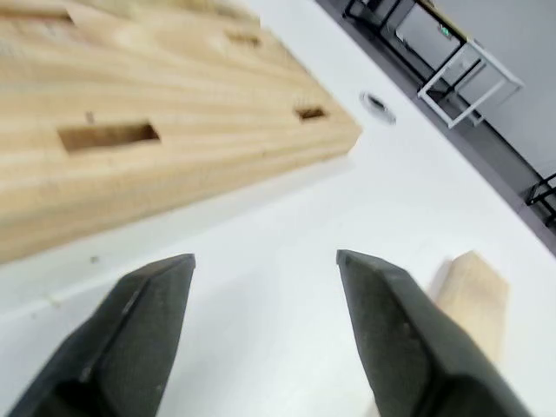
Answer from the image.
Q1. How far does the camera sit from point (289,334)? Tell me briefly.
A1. Point (289,334) lies at roughly 14.1 cm from the camera.

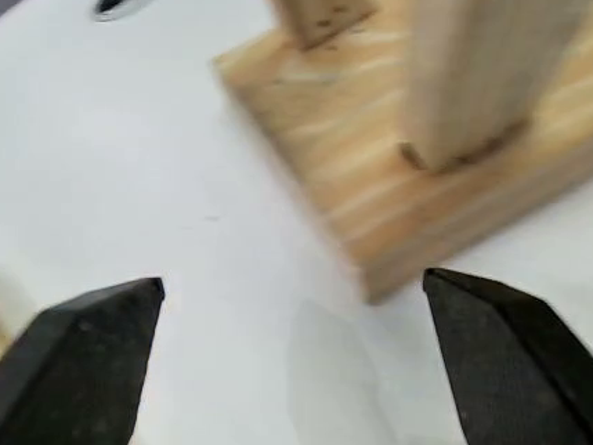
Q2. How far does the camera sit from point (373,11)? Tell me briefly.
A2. Point (373,11) lies at roughly 21.3 cm from the camera.

